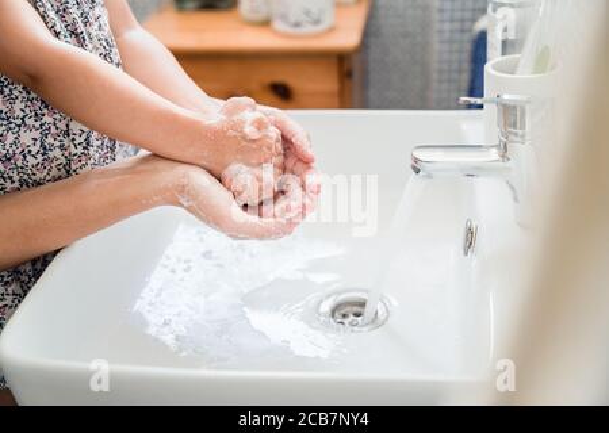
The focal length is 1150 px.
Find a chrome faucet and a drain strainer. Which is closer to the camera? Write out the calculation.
Chrome faucet: at (486, 154), depth: about 108.6 cm
Drain strainer: at (351, 311), depth: about 120.9 cm
Comparison: 108.6 < 120.9
Closer: chrome faucet
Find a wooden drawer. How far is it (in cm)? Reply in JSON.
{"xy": [271, 79], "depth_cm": 190.4}
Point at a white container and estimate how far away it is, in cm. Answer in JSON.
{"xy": [523, 87], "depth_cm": 107.2}
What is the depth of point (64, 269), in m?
1.095
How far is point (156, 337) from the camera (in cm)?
114.9
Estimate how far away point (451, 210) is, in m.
1.296
